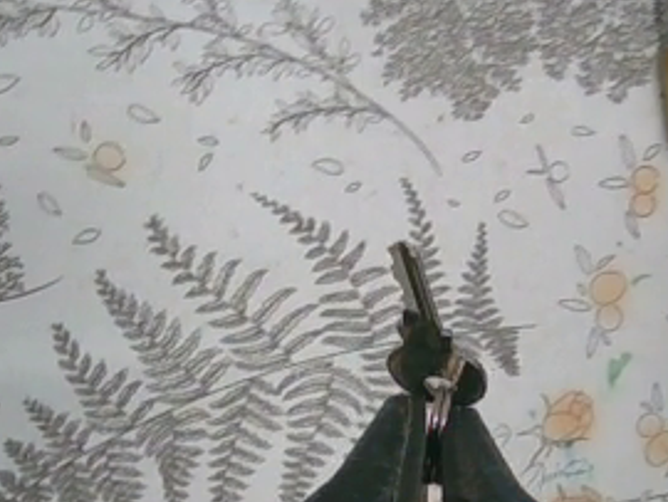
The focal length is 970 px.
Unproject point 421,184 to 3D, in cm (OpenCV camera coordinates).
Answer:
(2.6, -1.9, 28.4)

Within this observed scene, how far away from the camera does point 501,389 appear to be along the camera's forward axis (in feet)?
0.98

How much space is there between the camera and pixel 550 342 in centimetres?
30.1

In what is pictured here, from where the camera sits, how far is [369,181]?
0.28 m

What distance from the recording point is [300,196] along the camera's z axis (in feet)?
0.90

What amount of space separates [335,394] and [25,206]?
3.87 inches

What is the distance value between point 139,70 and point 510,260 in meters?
0.12

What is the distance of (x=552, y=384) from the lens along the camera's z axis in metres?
0.30

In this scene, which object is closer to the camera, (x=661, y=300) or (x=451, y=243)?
(x=451, y=243)

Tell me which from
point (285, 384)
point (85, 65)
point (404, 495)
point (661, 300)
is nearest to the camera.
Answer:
point (404, 495)

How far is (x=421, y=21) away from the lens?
279mm

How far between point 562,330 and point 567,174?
0.05 meters

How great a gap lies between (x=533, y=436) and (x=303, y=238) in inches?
3.87

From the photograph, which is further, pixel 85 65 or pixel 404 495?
pixel 85 65

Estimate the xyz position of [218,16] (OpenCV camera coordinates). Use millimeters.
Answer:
(-30, -62, 265)

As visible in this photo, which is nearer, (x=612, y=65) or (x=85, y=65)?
(x=85, y=65)

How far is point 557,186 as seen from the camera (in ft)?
0.97

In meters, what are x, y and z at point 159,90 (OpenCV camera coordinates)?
(-0.045, -0.042, 0.263)

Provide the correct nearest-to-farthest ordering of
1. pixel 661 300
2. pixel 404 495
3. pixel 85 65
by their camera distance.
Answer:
pixel 404 495, pixel 85 65, pixel 661 300

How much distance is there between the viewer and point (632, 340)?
0.31m

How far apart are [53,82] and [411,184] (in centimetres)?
10.0

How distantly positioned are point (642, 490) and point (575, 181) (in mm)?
108

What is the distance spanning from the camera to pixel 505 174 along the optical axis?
291 mm
